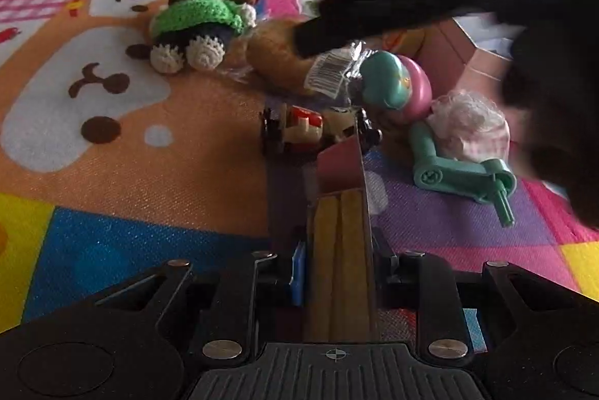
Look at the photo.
<question>Suppose the teal-and-pink toy at (x=394, y=83) is rotated so it points at the teal handle-shaped toy at (x=488, y=182). Does it then point right or left in the camera's view?</question>
<answer>right</answer>
<question>If a sideways scanning beam hits the teal-and-pink toy at (x=394, y=83) after the teal handle-shaped toy at (x=488, y=182), is it travelling toward the right or left?</question>
<answer>left</answer>
<question>If objects in the photo were listed from top to bottom, which of the teal handle-shaped toy at (x=488, y=182) or the teal-and-pink toy at (x=394, y=83) would come earlier?</question>
<answer>the teal-and-pink toy</answer>
